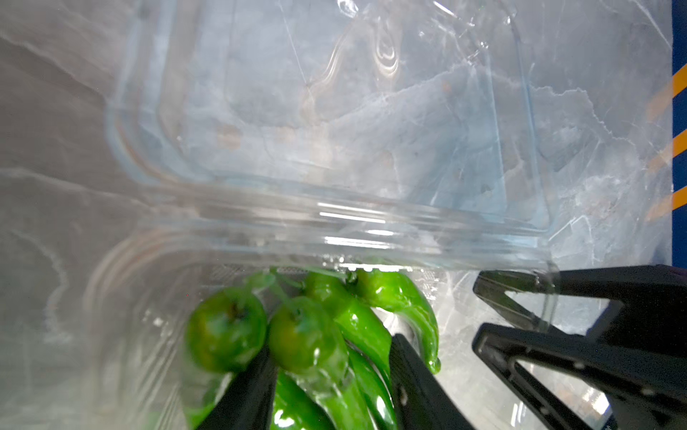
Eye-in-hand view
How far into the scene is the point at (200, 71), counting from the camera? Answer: approximately 9.8 cm
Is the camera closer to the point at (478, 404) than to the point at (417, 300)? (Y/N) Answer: N
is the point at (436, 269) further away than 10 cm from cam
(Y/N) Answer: Y
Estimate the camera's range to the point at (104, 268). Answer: approximately 9.3 cm
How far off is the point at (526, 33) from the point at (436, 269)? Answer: approximately 16.8 cm
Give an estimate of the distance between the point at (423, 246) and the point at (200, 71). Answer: approximately 14.5 cm
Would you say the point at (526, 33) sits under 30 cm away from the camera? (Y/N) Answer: Y
